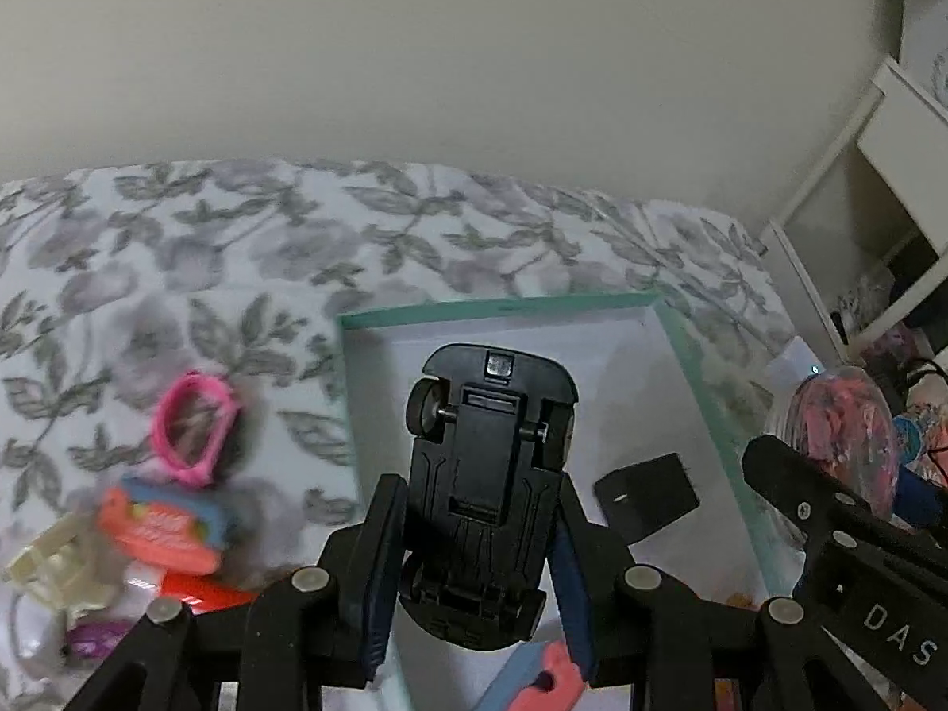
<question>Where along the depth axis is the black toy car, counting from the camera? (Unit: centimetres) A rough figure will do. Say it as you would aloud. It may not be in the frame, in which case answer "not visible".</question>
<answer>ten centimetres</answer>
